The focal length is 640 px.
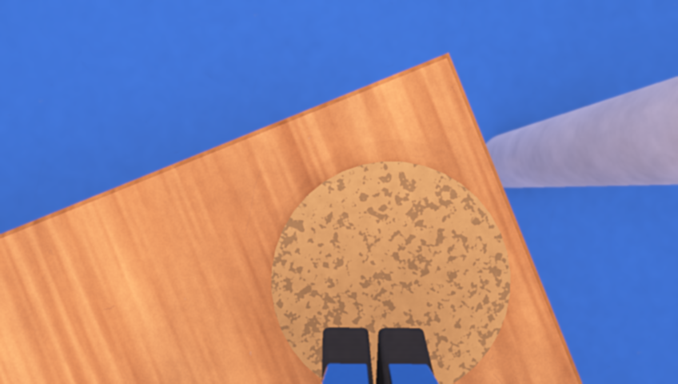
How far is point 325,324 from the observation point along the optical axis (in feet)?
0.820

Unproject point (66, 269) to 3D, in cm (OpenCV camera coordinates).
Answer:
(-10.8, 3.1, 25.2)

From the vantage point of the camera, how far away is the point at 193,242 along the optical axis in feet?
0.830

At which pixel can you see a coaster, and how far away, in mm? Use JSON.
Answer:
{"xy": [392, 266], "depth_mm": 250}

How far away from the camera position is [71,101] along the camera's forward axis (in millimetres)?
1055

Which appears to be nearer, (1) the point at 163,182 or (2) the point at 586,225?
(1) the point at 163,182

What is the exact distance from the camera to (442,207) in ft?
0.822

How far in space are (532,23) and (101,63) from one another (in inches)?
28.40

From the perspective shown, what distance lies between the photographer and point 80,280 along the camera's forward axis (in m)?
0.252

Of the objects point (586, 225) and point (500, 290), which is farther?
point (586, 225)

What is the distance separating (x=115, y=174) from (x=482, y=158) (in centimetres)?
90.9

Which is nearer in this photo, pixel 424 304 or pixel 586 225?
pixel 424 304

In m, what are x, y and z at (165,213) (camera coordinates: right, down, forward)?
(-0.069, 0.008, 0.253)

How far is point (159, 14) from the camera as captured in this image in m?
1.057

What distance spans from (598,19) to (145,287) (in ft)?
3.342

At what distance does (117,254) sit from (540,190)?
921mm

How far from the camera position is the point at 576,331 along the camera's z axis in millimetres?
1070

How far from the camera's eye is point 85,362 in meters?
0.252
